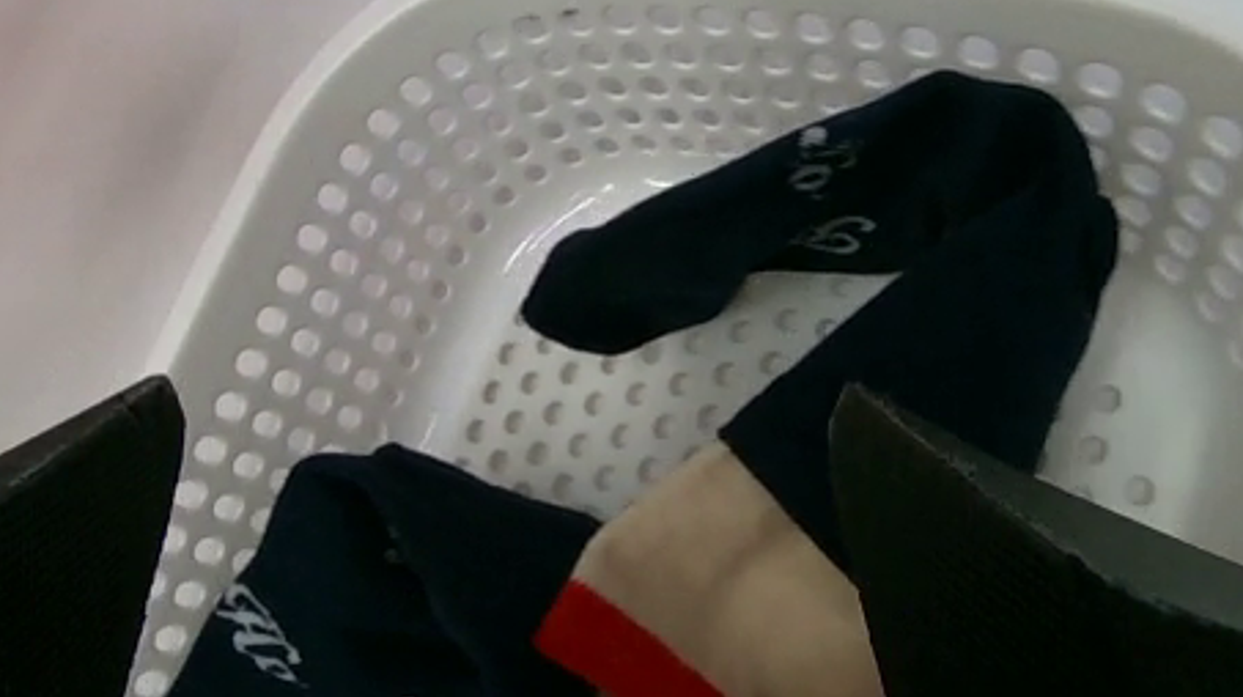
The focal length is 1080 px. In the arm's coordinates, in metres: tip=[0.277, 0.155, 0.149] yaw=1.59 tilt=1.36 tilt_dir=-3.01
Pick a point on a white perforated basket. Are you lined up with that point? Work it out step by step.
White perforated basket: at (558, 72)
Spot straight below the gripper: (688, 534)
Gap right in the picture ≈ -0.026 m
Gap up in the picture ≈ 0.119 m
Picture right, in the arm's axes = (cos(yaw), sin(yaw)) = (cos(1.59), sin(1.59)) = (-0.019, 1.000)
Picture up, in the arm's axes = (-sin(yaw), cos(yaw)) = (-1.000, -0.019)
Move = gap right × picture right + gap up × picture up = -0.026 × (-0.019, 1.000) + 0.119 × (-1.000, -0.019) = (-0.119, -0.028) m
Goal = tip + move = (0.277, 0.155) + (-0.119, -0.028) = (0.158, 0.127) m
Length of the move = √((-0.119)² + (-0.028)²) = 0.122 m
Lined up (within 0.02 m)? 0.122 ≥ 0.02, so no
